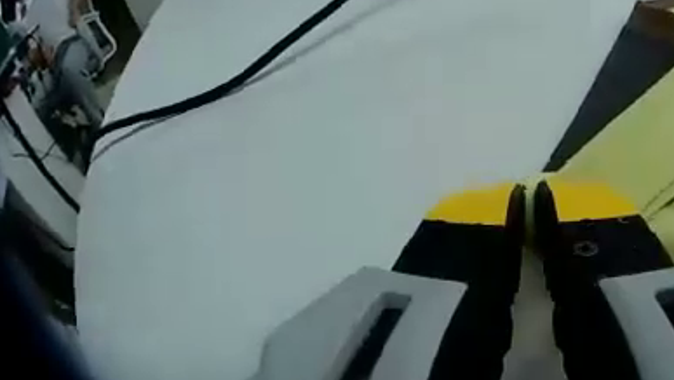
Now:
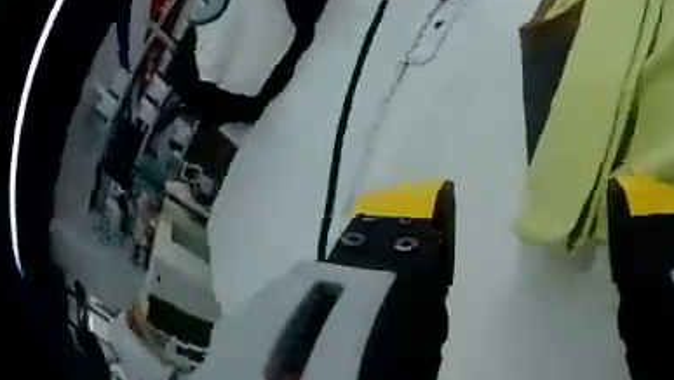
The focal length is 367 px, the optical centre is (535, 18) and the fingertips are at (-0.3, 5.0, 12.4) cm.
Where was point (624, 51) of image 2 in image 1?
out of view
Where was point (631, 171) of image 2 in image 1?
[672, 220]
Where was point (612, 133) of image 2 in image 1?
out of view
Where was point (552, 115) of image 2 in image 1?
[638, 107]
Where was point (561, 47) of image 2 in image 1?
[673, 50]
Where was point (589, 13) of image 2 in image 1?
out of view
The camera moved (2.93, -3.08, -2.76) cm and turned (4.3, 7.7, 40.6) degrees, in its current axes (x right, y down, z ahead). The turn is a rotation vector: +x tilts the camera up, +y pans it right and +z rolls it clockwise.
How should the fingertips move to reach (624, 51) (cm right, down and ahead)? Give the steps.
In image 1: out of view, so can't triangulate
Estimated depth: about 18.1 cm
Right of the camera = (x - centre x) * depth / focal length = (624 - 535) * 18.1 / 367 = 4.4 cm
Down from the camera = (y - centre y) * depth / focal length = (51 - 18) * 18.1 / 367 = 1.6 cm
Offset = (right, down, depth) - fingertips = (4.4, 1.6, 18.1) - (-0.3, 5.0, 12.4) = (4.7, -3.4, 5.7) cm
Is that point where the fingertips would close? no
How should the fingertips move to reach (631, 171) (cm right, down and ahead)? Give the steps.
In image 1: (672, 220)
Lens distortion: too large to triangulate
Estimated depth: about 13.3 cm
Right of the camera: about 3.8 cm
Down from the camera: about 6.1 cm
Offset = (right, down, depth) - fingertips = (3.8, 6.1, 13.3) - (-0.3, 5.0, 12.4) = (4.1, 1.1, 0.9) cm
Is that point where the fingertips would close? maybe
